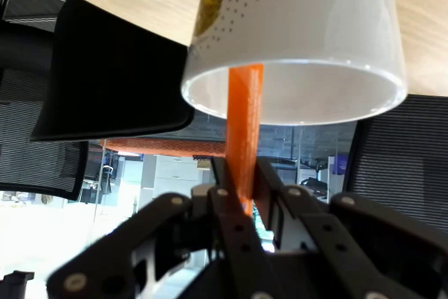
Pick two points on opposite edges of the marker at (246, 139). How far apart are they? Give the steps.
Actual span ≈ 1.4 cm
Edges: (226, 138), (257, 140)
Span in pixels = √((257 - 226)² + (140 - 138)²) = 31 px
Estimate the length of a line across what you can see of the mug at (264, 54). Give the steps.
Actual span ≈ 7.8 cm
Edges: (187, 54), (402, 54)
Span in pixels = 402 - 187 = 215 px
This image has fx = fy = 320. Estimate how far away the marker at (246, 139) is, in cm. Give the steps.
Distance from the camera = focal length × actual span / span in pixels = 320 × 1.4 / 31 = 14.5 cm
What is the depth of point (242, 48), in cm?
11.1
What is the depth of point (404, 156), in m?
0.784
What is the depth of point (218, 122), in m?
4.173
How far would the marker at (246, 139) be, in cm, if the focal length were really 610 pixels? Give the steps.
Distance from the camera = focal length × actual span / span in pixels = 610 × 1.4 / 31 = 27.5 cm
